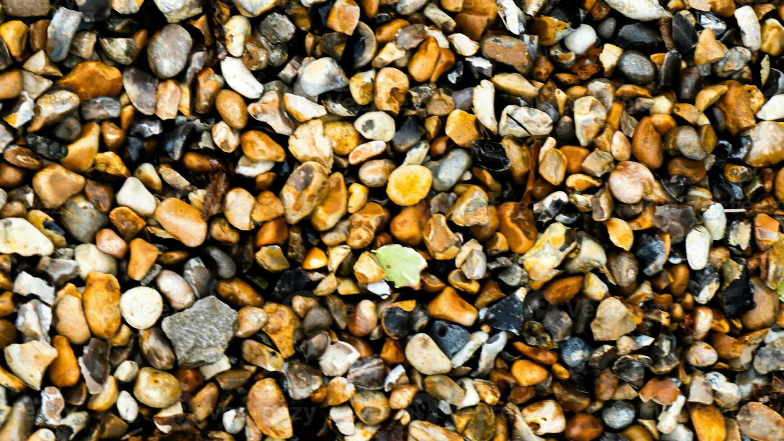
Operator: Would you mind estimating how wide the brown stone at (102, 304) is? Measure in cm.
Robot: Roughly 1.5 cm.
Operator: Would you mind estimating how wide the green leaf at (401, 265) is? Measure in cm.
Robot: Roughly 1.7 cm.
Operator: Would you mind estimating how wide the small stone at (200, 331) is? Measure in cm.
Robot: Roughly 2.9 cm.
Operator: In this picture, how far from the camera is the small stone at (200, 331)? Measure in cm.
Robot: The depth is 41.0 cm.
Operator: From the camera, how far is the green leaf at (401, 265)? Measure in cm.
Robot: Estimated at 42.7 cm.
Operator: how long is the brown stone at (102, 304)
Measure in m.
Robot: Estimated 0.026 m.
